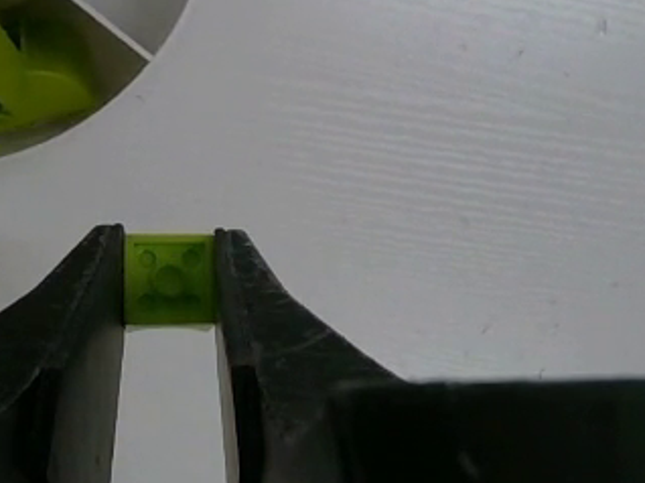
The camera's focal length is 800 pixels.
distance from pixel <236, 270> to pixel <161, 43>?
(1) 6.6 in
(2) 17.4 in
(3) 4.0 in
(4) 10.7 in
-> 3
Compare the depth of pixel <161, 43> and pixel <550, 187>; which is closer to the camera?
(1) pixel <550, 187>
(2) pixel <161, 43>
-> 2
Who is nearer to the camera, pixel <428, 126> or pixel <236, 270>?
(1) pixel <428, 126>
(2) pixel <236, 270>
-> 2
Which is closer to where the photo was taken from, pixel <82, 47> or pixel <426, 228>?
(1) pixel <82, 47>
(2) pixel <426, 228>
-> 1
